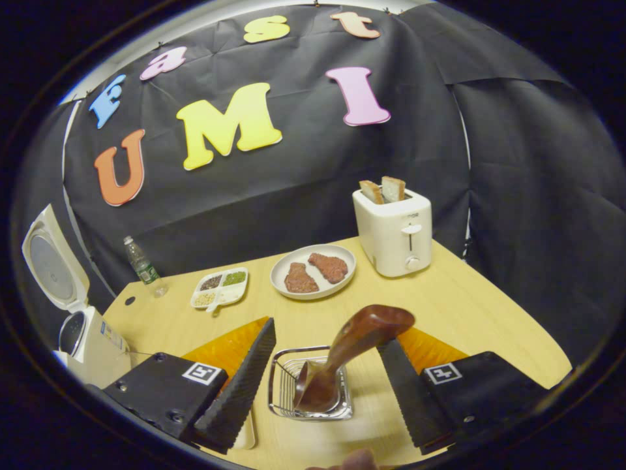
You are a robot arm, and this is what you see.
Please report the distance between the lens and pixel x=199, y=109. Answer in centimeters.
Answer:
Roughly 53.6 centimeters.
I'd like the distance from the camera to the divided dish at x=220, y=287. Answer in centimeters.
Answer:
The camera is 48.0 centimeters from the divided dish at x=220, y=287.
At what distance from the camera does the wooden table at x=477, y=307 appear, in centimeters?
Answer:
It's about 25.5 centimeters away.
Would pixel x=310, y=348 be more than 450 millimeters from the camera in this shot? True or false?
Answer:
false
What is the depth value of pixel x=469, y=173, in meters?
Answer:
The depth is 0.683 meters.
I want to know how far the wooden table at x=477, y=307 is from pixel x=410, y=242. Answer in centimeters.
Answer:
They're about 18.7 centimeters apart.
